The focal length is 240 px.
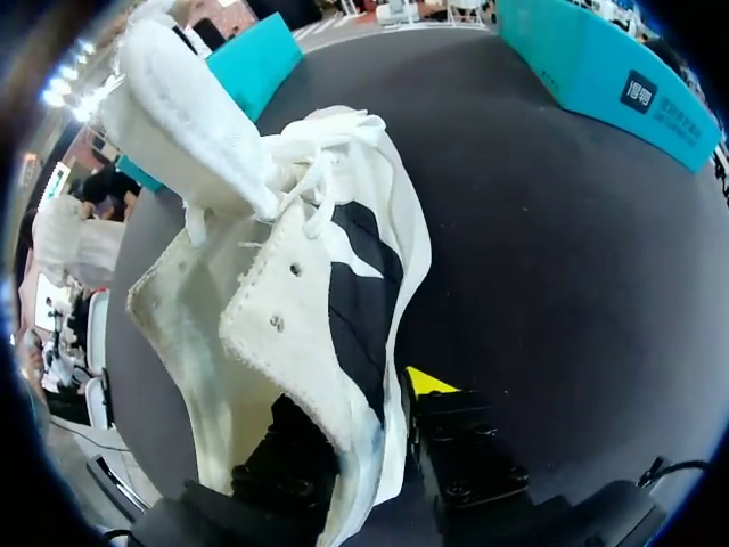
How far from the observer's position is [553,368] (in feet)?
0.378

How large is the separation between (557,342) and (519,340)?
0.093ft

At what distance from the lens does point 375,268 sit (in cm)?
9.5

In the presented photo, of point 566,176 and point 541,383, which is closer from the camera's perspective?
point 541,383

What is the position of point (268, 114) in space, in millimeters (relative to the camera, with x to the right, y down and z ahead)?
(-167, -247, 265)

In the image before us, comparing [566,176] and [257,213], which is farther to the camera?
[566,176]

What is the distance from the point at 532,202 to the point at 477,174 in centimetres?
4.7

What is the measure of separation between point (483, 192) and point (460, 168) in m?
0.028

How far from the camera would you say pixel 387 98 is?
20.9 centimetres

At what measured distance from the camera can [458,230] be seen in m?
0.153

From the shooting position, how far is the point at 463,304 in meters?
0.141

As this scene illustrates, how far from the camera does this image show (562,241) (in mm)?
133

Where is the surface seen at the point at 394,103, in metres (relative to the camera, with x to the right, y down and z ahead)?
(0.015, -0.188, 0.204)

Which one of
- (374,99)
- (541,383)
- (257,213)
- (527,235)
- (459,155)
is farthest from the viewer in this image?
(374,99)

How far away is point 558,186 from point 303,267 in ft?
0.639

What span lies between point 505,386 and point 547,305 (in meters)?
0.058

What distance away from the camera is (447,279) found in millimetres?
147

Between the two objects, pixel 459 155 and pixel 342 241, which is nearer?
pixel 342 241

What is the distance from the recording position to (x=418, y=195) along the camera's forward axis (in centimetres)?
16.8

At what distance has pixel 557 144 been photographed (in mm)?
150

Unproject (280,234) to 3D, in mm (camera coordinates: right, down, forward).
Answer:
(-28, -13, 62)

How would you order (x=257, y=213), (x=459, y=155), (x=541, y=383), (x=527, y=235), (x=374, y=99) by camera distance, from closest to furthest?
1. (x=257, y=213)
2. (x=541, y=383)
3. (x=527, y=235)
4. (x=459, y=155)
5. (x=374, y=99)
